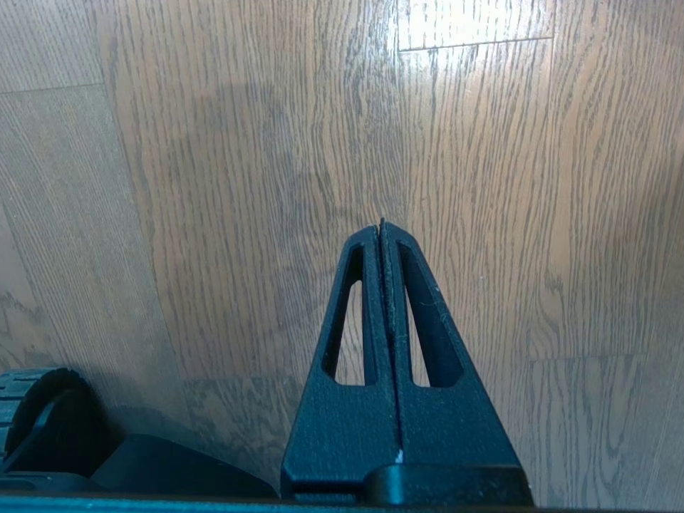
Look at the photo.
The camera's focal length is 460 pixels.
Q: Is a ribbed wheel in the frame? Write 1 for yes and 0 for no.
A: 1
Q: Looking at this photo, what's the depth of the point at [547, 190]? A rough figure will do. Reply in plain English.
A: The depth at the point at [547, 190] is 41 centimetres.
